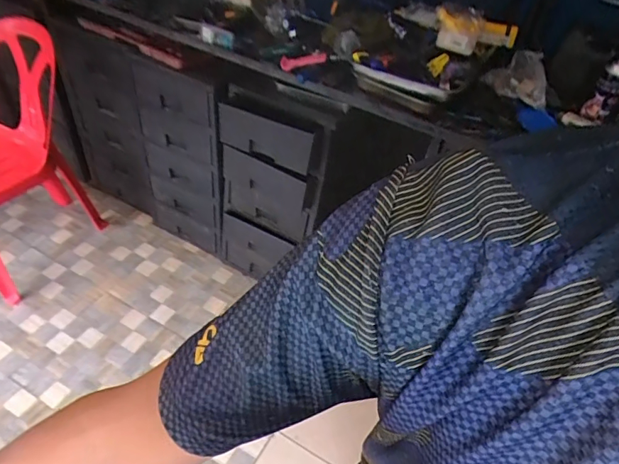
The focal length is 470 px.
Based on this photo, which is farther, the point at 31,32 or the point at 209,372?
the point at 31,32

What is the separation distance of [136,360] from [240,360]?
1.42 metres

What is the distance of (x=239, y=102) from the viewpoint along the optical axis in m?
1.25

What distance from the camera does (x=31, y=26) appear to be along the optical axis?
1411 millimetres

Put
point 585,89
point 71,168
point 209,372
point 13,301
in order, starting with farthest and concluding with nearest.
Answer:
point 71,168 → point 13,301 → point 585,89 → point 209,372

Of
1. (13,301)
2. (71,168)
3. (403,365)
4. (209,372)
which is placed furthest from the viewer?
(71,168)

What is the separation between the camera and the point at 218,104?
1.30 m

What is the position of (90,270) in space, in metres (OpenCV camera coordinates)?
(-0.841, 0.149, 1.787)

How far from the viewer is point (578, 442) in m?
0.19

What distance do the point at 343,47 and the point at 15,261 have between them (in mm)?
1415

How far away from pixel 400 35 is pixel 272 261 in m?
0.90

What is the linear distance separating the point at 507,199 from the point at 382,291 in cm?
6.9

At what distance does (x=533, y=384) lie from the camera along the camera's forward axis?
0.645 ft

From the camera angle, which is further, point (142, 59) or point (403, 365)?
point (142, 59)

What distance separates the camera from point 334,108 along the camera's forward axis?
1.24 m

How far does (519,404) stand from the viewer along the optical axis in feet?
0.66

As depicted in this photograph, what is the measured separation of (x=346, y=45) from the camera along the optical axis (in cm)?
119.8

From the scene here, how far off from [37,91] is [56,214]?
0.57 m

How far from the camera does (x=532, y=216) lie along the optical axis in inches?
7.86

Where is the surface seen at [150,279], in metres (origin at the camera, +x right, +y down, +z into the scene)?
(-0.602, 0.178, 1.757)

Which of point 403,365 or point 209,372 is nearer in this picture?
point 403,365

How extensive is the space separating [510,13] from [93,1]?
1252mm

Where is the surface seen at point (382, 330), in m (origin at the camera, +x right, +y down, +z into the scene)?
(0.034, 0.047, 0.220)
